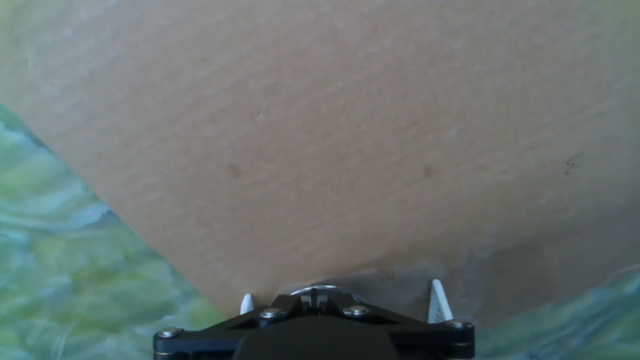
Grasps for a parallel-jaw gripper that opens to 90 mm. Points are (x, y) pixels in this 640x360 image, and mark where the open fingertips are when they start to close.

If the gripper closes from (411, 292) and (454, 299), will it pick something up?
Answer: Yes

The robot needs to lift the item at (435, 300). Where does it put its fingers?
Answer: [[410, 295], [454, 296]]

